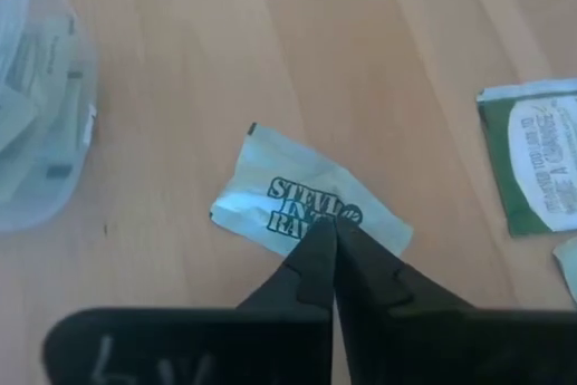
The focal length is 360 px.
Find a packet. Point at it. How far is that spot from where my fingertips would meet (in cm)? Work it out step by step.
Where the fingertips would meet: pixel (331, 244), depth ≈ 10.9 cm
Packet: pixel (548, 151), depth ≈ 11.9 cm
Ahead = object depth - fingertip depth = 11.9 - 10.9 = 1.0 cm
Right of the fingertips ≈ 7.4 cm
Down from the fingertips ≈ -2.9 cm
Distance = √(ahead² + right² + down²) = √(1.0² + 7.4² + (-2.9)²) = 8.0 cm
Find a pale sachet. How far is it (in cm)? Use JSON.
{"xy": [288, 189], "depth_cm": 11.1}
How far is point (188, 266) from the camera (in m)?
0.11
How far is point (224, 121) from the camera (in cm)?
12.0
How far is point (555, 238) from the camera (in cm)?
11.3
